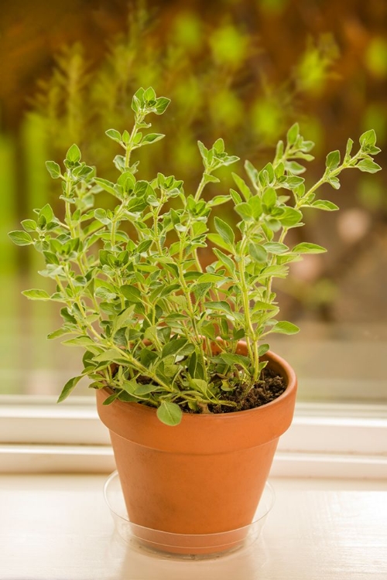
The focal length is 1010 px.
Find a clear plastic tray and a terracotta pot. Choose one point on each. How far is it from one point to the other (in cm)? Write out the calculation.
Clear plastic tray: at (184, 539), depth ≈ 65.7 cm
Terracotta pot: at (196, 462), depth ≈ 63.0 cm
Difference in the image plane ≈ 5.5 cm
Depth difference = 65.7 − 63.0 = 2.7 cm
Straight-line distance = √(difference in the image plane² + depth difference²) = √(5.5² + 2.7²) = 6.1 cm
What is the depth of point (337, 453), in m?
0.789
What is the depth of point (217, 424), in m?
0.618
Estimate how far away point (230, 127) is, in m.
0.846
